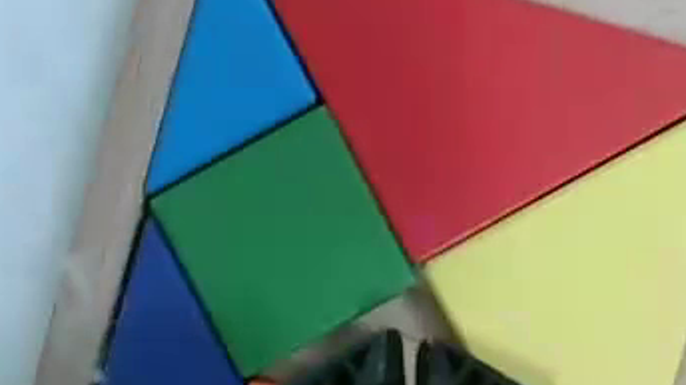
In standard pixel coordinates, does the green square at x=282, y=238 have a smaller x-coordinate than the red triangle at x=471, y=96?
Yes.

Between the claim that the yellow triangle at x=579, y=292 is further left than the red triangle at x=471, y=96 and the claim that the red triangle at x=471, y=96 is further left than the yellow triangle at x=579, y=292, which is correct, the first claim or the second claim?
The second claim.

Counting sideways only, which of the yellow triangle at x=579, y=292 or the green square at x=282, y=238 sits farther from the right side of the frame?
The green square.

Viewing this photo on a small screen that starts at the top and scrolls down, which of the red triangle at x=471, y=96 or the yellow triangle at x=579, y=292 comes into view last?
The yellow triangle.

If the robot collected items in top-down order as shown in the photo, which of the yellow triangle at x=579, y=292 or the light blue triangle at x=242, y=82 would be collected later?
The yellow triangle.

